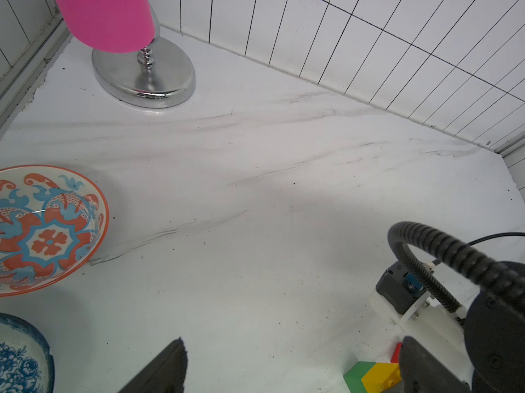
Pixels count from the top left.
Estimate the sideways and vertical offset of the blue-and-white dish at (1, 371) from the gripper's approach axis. 24.2 cm to the left and 11.7 cm down.
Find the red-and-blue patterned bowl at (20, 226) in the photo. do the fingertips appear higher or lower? Lower.
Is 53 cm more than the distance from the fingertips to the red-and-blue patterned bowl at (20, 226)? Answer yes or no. Yes.
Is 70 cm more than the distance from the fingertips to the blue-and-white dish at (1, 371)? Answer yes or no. Yes.
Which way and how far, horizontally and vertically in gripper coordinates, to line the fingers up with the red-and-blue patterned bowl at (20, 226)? 26.9 cm to the left and 3.3 cm down.
